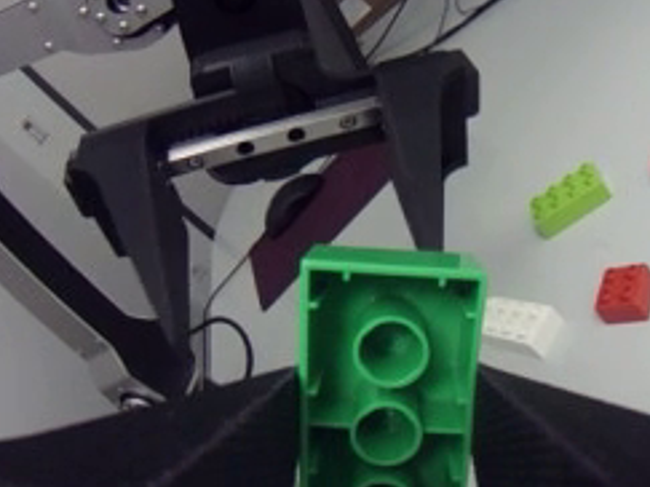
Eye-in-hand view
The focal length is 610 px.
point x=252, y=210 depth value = 121.7 centimetres.
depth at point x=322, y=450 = 11.8 centimetres.
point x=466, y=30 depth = 97.1 centimetres.
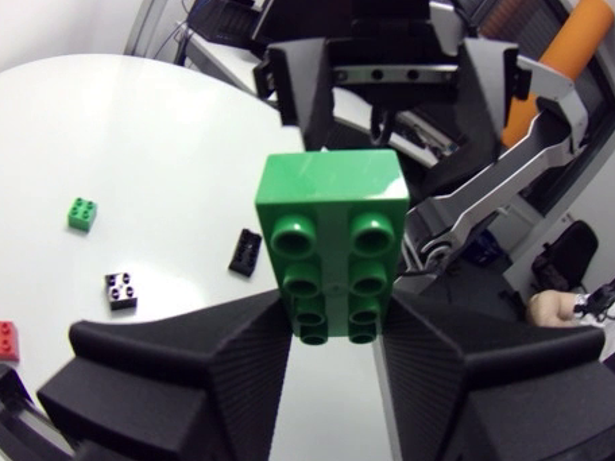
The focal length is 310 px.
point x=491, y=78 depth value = 9.6 centimetres.
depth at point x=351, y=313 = 8.9 centimetres.
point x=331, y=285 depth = 8.2 centimetres.
